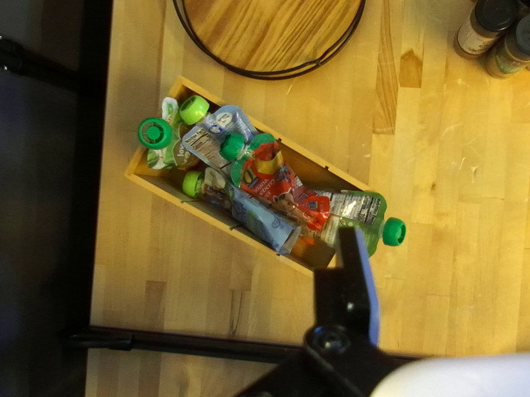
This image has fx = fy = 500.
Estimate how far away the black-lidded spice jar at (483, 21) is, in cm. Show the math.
Actual size ~ 4.0 cm
Opposite edges: (471, 11), (500, 36)
Size in the image = sqrt((500 - 471)**2 + (36 - 11)**2) = 38 px
Depth = focal length * actual size / size in the image = 500 * 4.0 / 38 = 52.6 cm
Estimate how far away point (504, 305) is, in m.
0.63
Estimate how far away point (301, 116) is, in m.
0.65
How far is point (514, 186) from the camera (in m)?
0.63
